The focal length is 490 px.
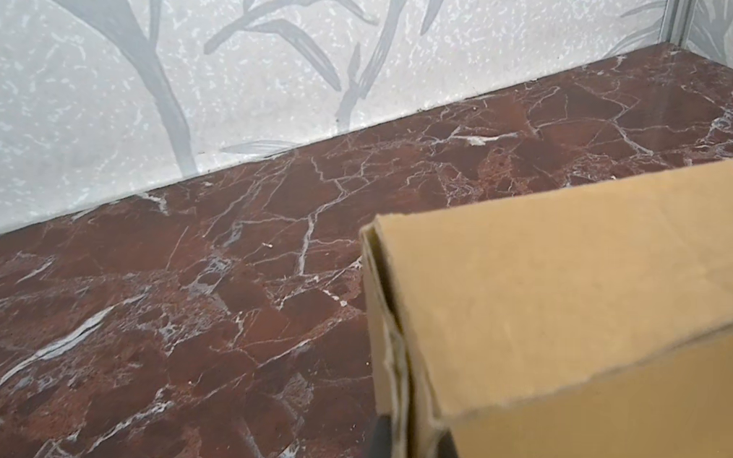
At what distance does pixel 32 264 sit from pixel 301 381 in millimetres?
322

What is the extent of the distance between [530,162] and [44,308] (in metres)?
0.503

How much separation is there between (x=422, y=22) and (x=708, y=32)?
0.504 meters

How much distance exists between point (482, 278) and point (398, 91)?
628mm

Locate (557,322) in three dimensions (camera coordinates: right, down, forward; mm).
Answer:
(30, 14, 76)

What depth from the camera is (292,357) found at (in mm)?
405

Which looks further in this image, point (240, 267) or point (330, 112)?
point (330, 112)

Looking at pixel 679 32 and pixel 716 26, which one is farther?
pixel 679 32

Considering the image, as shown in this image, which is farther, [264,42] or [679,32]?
[679,32]

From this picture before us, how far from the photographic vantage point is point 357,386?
377 millimetres

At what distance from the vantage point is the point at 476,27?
26.30 inches

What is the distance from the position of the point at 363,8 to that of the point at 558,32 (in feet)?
1.087

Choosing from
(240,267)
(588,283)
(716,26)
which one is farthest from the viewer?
(716,26)

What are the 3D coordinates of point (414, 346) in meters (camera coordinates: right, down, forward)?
(0.008, 0.017, 0.078)

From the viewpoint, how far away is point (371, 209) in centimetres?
52.4

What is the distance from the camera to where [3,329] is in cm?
46.9

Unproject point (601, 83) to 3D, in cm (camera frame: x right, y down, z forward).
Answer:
(35.1, -20.2, 67.3)

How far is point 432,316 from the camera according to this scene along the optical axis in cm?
8.1

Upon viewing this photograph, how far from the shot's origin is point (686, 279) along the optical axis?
0.256ft

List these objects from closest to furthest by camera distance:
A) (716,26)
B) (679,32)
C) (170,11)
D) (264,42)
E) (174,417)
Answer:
(174,417), (170,11), (264,42), (716,26), (679,32)

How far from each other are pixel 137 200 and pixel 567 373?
59.4 cm

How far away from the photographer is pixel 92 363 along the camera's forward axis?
428 millimetres

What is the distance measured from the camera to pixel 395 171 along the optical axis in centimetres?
56.9
